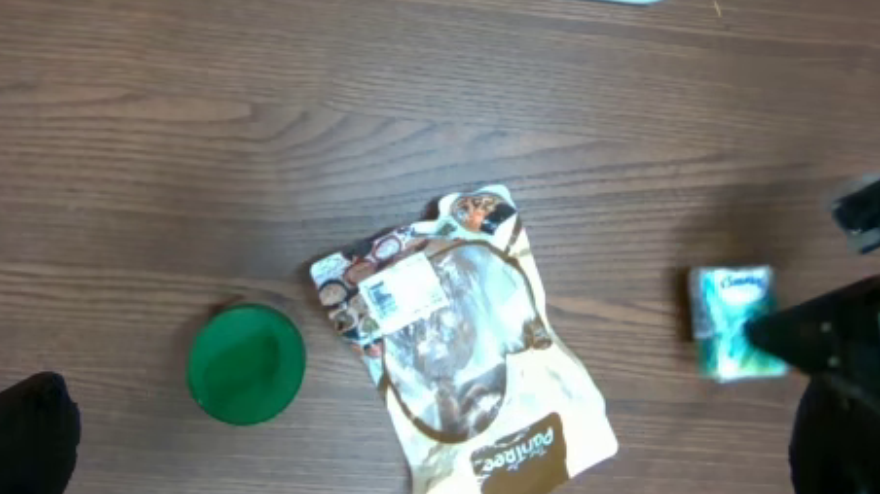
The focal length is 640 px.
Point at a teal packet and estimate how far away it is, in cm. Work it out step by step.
Location: (734, 296)
Edge pixels: (732, 270), (742, 378)
Apparent span = sqrt((742 - 732)^2 + (378 - 270)^2) = 108 px
True span: about 7.7 cm
Depth = focal length * true span / apparent span = 640 * 7.7 / 108 = 45.6 cm
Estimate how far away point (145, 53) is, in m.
0.444
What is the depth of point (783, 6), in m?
0.513
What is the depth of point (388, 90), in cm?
46.4
